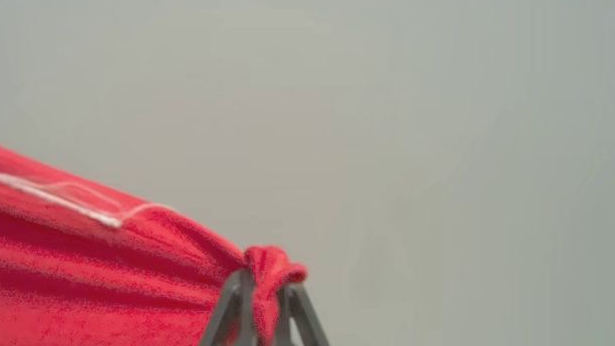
Q1. I need the actual distance from the surface at (415, 153) to the surface at (216, 112), not the on-screen one.
A1. 6.1 inches

Q2. Checking: how far is the surface at (518, 272) from my camera right now?
A2. 14.8 inches

Q3. Need depth of the surface at (216, 112) from the camera.
A3. 15.5 inches

Q4. What distance is the surface at (415, 153) from the camera at?
A4. 14.4 inches

Q5. What's the z-distance of the surface at (384, 193) from the camera?
A5. 14.8 inches

Q6. From this vantage point, how far off is the surface at (361, 190)?
A6. 14.9 inches

Q7. depth of the surface at (406, 314)
A7. 15.8 inches

Q8. Taking depth into account, what's the distance between the surface at (384, 193) and the surface at (406, 314)?
A8. 4.1 inches

